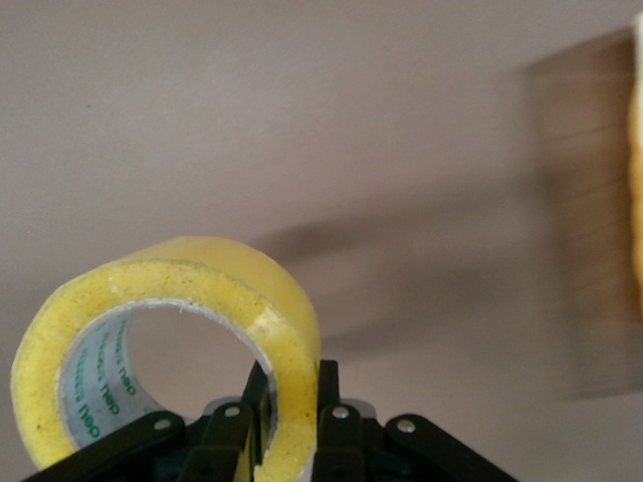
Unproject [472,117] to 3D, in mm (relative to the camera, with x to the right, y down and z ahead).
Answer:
(110, -92, 285)

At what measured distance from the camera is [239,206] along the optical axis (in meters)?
0.303

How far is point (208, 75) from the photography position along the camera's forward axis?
0.282 metres

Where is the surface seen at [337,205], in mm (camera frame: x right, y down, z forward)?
(10, -29, 302)

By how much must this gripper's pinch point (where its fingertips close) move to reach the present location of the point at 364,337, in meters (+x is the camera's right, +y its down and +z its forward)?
(0.044, 0.020, 0.162)

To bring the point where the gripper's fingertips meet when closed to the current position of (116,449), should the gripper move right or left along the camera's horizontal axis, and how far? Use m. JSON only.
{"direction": "left", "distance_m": 0.043}

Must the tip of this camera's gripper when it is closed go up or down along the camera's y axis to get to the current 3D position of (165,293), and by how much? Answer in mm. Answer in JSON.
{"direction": "up", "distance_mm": 44}

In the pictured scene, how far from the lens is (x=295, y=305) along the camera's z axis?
5.69 inches

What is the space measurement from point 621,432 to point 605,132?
0.853 ft

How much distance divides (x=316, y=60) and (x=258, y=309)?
218 millimetres

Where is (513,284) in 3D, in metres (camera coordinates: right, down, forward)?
(0.153, 0.034, 0.312)

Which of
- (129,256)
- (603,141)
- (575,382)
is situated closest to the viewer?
(129,256)

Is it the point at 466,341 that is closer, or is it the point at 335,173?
the point at 335,173

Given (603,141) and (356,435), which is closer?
(356,435)

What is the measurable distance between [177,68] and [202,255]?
0.209m

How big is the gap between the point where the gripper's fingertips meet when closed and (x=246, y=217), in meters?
0.169

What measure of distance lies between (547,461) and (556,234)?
21.1 centimetres

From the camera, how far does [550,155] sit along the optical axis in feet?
0.944

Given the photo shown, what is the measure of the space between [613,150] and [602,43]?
0.075 meters

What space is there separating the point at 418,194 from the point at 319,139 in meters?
0.086

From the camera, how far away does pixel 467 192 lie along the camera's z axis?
298 millimetres

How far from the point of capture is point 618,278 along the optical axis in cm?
30.6

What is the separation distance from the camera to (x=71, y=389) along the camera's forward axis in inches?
5.23

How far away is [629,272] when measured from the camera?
0.305m

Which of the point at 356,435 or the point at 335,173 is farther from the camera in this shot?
the point at 335,173

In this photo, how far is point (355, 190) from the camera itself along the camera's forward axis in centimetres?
29.9

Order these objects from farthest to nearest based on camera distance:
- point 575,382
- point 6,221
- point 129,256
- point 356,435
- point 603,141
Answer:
point 575,382 → point 6,221 → point 603,141 → point 129,256 → point 356,435
